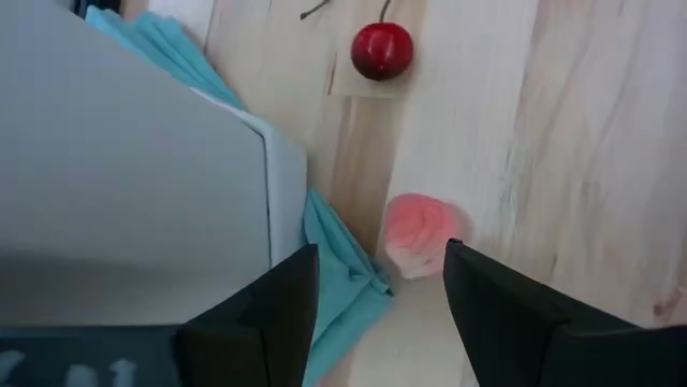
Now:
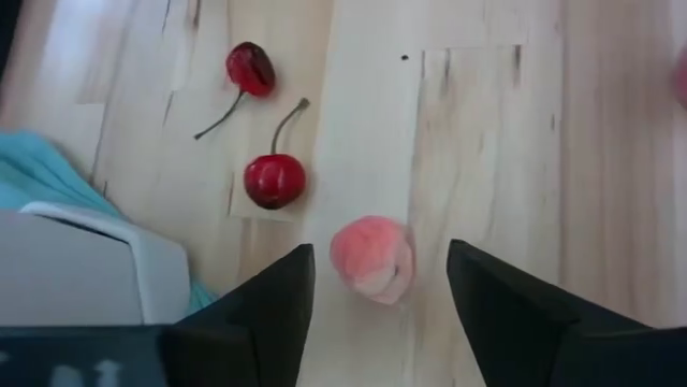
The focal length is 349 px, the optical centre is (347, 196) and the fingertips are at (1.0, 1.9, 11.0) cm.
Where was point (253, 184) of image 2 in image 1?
[361, 52]
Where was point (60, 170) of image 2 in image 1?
[192, 57]
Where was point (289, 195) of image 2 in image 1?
[395, 67]
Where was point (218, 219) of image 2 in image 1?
[319, 100]
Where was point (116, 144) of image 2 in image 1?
[231, 31]
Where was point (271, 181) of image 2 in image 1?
[378, 50]
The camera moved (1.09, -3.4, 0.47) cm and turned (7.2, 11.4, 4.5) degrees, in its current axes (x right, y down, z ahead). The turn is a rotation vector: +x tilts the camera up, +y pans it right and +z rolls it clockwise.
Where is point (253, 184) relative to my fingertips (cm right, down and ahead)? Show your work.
Match in image 1: (361, 52)
Lens distortion: small
Without the rotation = (361, 52) rotated by (-7.2, -11.4, -4.5) degrees = (283, 101)
Shift in y = 101 − 184 = -83 px
Pixels from centre = 101 − 196 = -95 px
Depth = (focal length × move down − pixels from centre × move ahead) ÷ shift = (349 × (-3.4) − (-95) × 0.47) ÷ (-83) = (-1186.6 − (-44.65)) ÷ (-83) = -1141.95 ÷ (-83) = 13.8 cm
Right of the camera = (x − centre x) × depth ÷ focal length = (253 − 347) × 13.8 ÷ 349 = -3.7 cm
Down from the camera = (y − centre y) × depth ÷ focal length = (184 − 196) × 13.8 ÷ 349 = -0.5 cm
From the fingertips = (right, down, depth) − fingertips = (-3.7, -0.5, 13.8) − (1.0, 1.9, 11.0) = (-4.7, -2.4, 2.8) cm
Between the fingers? no
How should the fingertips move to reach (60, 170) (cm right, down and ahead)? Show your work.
Match in image 1: (192, 57)
Lens distortion: small
Without the rotation = (192, 57) rotated by (-7.2, -11.4, -4.5) degrees = (98, 109)
Shift in y = 109 − 170 = -61 px
Pixels from centre = 109 − 196 = -87 px
Depth = (focal length × move down − pixels from centre × move ahead) ÷ shift = (349 × (-3.4) − (-87) × 0.47) ÷ (-61) = (-1186.6 − (-40.89)) ÷ (-61) = -1145.71 ÷ (-61) = 18.8 cm
Right of the camera ≈ -15.7 cm
Down from the camera ≈ -1.4 cm
From the fingertips = (right, down, depth) − fingertips = (-15.7, -1.4, 18.8) − (1.0, 1.9, 11.0) = (-16.7, -3.3, 7.8) cm
Between the fingers? no
